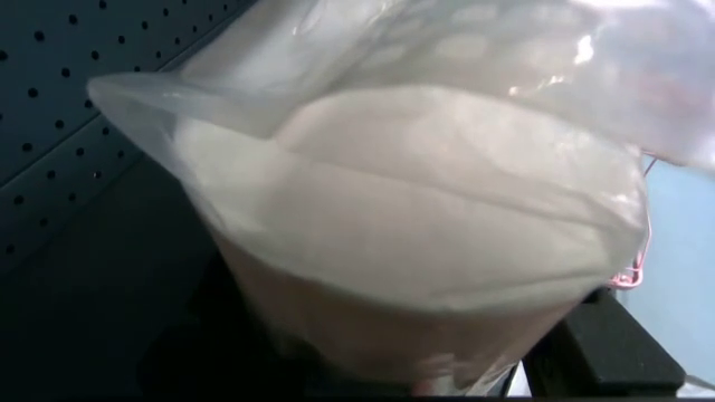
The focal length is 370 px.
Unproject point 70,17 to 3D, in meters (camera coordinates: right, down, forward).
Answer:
(-0.199, -0.133, 0.251)

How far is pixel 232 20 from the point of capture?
377 millimetres

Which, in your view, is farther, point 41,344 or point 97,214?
point 97,214

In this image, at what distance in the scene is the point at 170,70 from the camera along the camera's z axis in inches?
12.94

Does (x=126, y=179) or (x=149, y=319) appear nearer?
(x=149, y=319)

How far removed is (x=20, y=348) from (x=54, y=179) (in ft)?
0.377

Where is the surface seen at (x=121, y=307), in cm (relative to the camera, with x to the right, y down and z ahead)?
(-15.9, 6.7, 24.4)

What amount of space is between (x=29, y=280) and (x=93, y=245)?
42 millimetres

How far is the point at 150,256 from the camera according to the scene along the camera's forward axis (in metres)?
0.270

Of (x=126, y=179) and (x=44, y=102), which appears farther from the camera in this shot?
(x=126, y=179)

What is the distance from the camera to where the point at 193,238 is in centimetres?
28.5

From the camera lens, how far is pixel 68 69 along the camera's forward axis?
25.5 cm

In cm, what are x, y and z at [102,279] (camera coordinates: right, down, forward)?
(-18.0, 5.0, 25.5)

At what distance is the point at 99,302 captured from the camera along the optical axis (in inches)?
9.64

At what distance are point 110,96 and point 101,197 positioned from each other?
3.19 inches

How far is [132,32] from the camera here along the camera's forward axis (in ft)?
0.955

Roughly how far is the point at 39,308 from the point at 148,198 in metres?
0.104

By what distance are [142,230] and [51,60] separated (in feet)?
0.424

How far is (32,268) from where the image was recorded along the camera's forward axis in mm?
254

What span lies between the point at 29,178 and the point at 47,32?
0.098 m

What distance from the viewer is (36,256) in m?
0.259
